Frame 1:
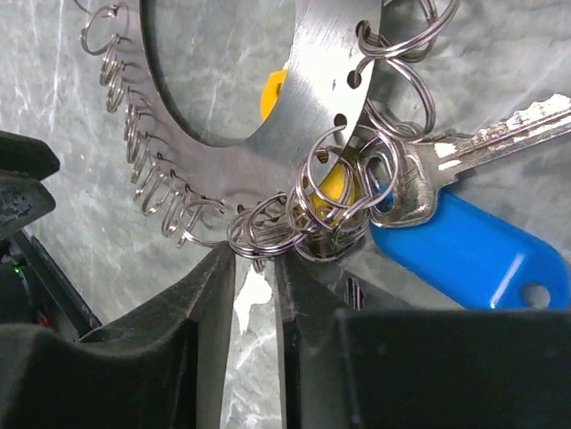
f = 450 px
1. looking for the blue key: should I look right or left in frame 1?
right
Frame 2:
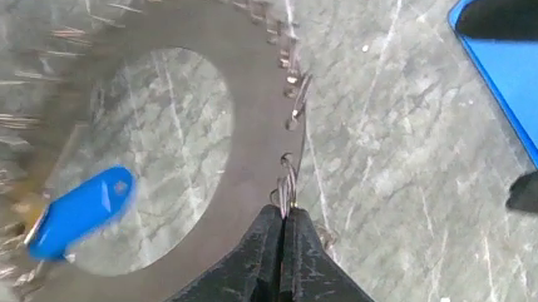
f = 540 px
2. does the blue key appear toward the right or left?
left
